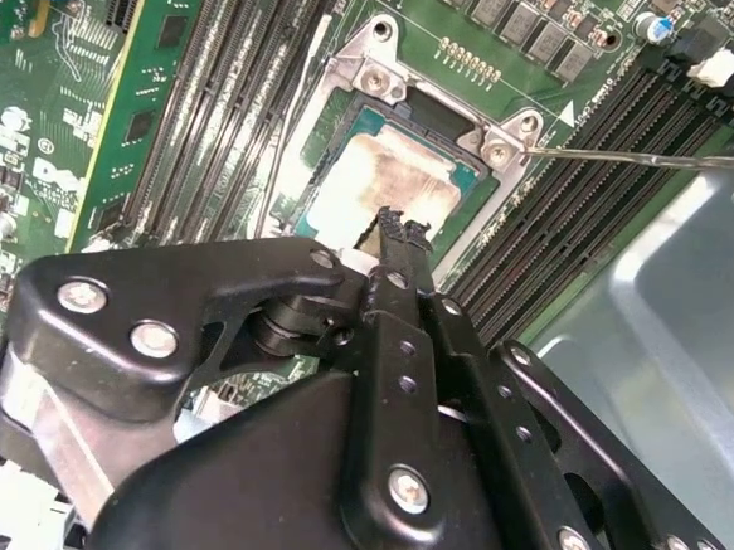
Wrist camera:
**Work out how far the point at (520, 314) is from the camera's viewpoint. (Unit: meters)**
0.206 m

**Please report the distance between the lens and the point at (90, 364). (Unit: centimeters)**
6.2 cm

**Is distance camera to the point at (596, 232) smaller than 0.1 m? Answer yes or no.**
no

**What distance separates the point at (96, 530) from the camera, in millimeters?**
50 mm

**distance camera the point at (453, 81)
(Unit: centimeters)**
15.7 cm

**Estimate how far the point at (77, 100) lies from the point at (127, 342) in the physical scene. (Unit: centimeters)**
13.2 cm

